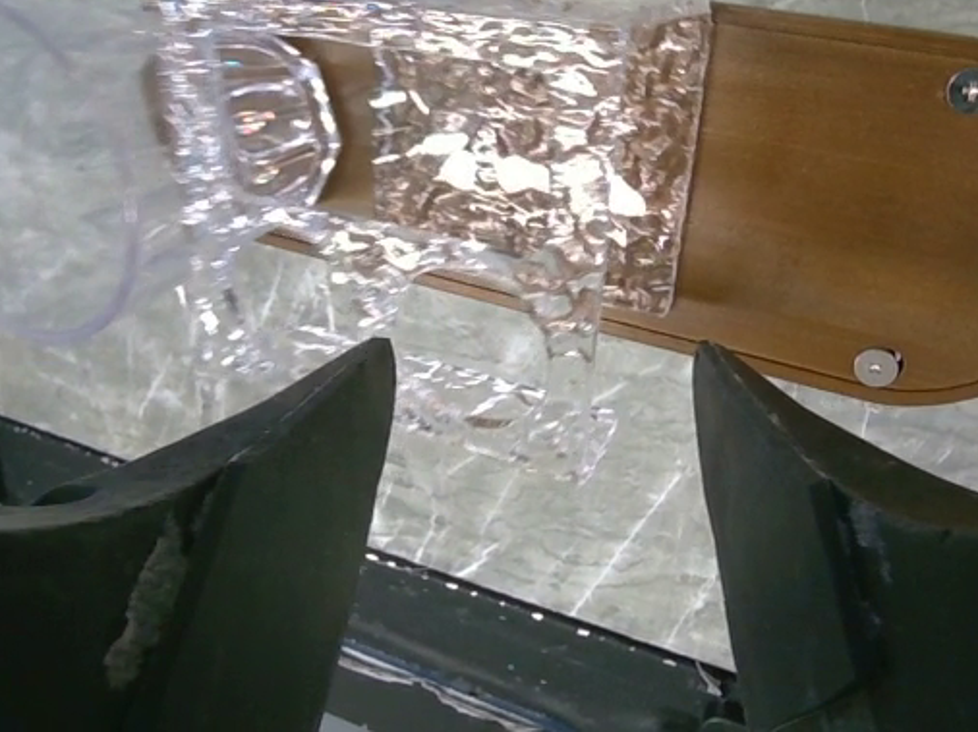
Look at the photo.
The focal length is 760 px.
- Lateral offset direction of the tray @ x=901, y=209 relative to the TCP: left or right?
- Easy: right.
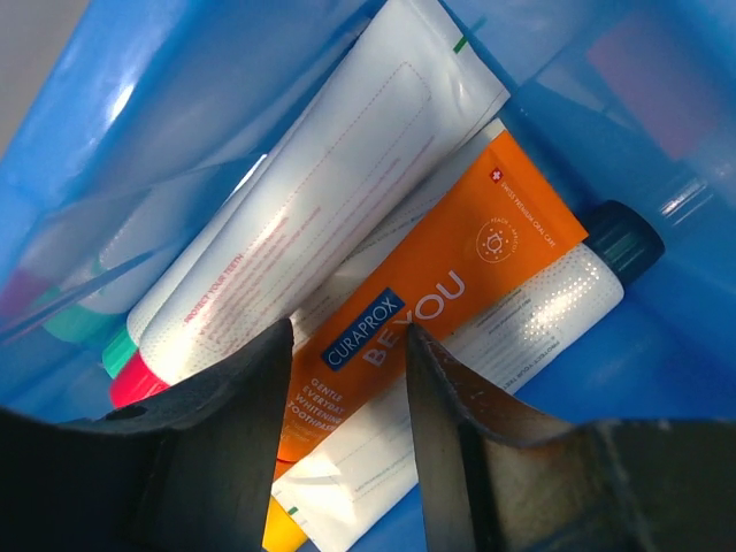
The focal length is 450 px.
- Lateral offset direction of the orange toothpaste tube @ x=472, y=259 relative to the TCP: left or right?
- Easy: right.
